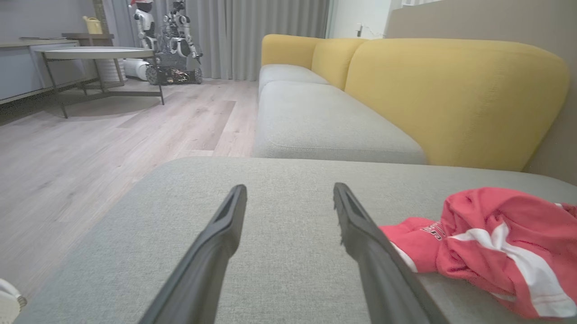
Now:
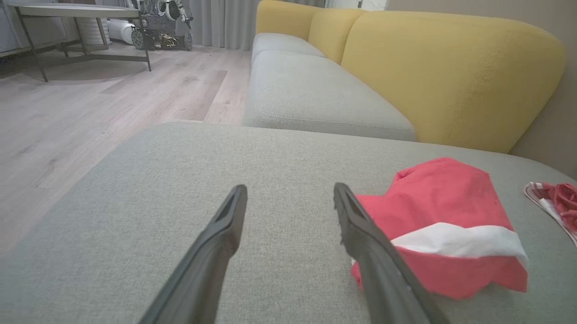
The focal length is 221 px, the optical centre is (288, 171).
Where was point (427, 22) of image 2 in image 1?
[426, 48]
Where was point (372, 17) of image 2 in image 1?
[372, 45]
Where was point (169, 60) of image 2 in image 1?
[181, 94]
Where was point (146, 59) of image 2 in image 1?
[159, 94]
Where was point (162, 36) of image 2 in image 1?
[174, 71]
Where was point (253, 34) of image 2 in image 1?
[259, 66]
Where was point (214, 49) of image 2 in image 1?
[223, 81]
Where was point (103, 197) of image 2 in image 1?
[125, 236]
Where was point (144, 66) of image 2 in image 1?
[157, 100]
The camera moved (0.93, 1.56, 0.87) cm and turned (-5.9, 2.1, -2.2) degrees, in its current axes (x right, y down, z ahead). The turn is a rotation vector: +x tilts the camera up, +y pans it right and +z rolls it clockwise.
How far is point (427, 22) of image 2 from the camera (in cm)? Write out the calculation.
Same point in image 1: (426, 48)
Lens distortion: too large to triangulate
Estimated depth ≈ 80.1 cm
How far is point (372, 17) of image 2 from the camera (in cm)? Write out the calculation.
Same point in image 1: (372, 45)
Lens distortion: small
Corrected for the turn = (372, 45) rotated by (5.9, -2.1, 2.2) degrees = (374, 18)
Parallax in x = 374 − 372 = 2 px, too small to triangulate
Estimated depth ≈ 120.8 cm
